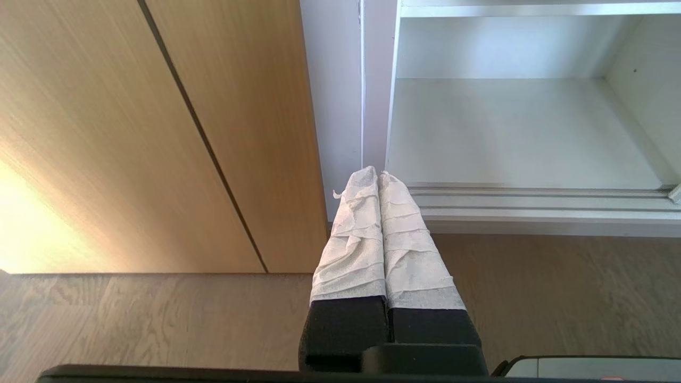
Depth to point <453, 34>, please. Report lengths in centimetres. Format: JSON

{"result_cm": 114.0}

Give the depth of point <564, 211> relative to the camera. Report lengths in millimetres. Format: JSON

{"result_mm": 899}

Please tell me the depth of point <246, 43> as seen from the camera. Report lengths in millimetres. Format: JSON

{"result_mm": 398}

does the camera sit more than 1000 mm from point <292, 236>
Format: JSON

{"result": false}

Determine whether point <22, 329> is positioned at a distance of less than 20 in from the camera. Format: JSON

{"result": false}

